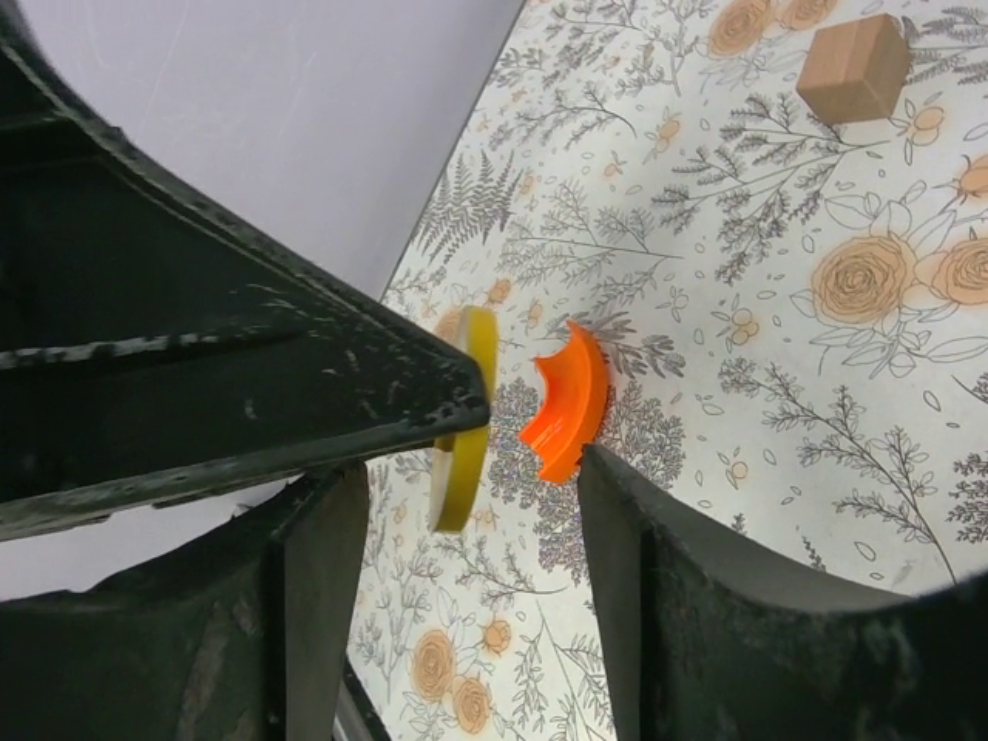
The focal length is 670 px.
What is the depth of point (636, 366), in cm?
34.8
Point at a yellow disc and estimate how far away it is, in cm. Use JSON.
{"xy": [457, 448], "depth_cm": 12.4}
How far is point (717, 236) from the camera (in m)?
0.335
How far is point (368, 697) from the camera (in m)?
0.430
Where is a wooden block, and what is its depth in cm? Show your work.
Pixel: (857, 60)
Opposite edges: (800, 78), (910, 62)
Apparent size = sqrt((910 - 800)^2 + (78 - 62)^2) = 111 px
Actual size ≈ 4.5 cm
Depth = focal length * actual size / apparent size = 670 * 4.5 / 111 = 27.2 cm
